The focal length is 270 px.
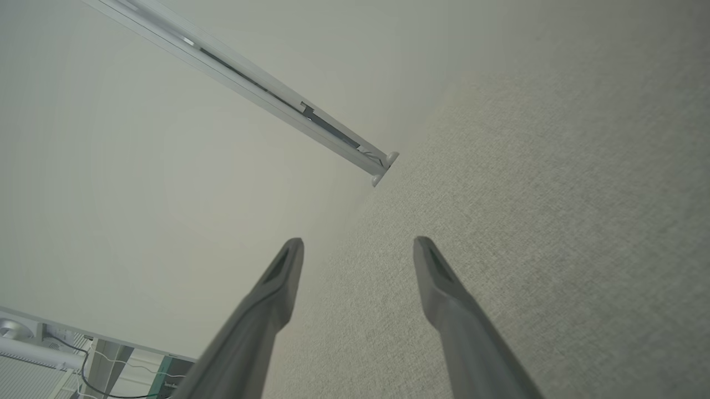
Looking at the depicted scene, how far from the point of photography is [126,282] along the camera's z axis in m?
0.83

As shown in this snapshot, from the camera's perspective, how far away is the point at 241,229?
2.612 ft

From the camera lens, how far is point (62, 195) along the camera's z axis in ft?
2.25

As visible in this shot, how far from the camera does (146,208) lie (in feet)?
2.39

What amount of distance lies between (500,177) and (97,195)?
3.050ft

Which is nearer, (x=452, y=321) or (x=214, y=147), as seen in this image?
(x=452, y=321)

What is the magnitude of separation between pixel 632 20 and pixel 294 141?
634 mm

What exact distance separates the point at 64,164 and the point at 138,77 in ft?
1.02

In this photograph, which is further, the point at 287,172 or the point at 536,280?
the point at 287,172

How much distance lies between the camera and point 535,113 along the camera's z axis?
20.3 cm

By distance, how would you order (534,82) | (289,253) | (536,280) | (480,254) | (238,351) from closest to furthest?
(238,351) < (289,253) < (536,280) < (480,254) < (534,82)

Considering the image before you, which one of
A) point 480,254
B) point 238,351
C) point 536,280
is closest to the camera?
point 238,351

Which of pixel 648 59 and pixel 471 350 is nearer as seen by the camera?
pixel 471 350

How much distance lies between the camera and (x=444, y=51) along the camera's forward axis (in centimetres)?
63.9

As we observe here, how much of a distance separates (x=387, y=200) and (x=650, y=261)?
0.25 metres

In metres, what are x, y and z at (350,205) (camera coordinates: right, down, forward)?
(-0.014, -0.048, 0.804)

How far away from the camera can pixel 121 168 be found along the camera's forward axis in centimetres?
67.1

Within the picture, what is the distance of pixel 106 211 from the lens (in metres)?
0.72

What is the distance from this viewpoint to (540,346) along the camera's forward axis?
5.24 inches

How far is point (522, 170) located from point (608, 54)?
3.73 inches

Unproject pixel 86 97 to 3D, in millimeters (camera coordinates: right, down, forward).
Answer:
(-605, -282, 586)

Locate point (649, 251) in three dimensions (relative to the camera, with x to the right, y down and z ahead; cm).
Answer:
(13.0, 1.3, 11.5)

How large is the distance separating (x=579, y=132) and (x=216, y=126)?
2.310ft
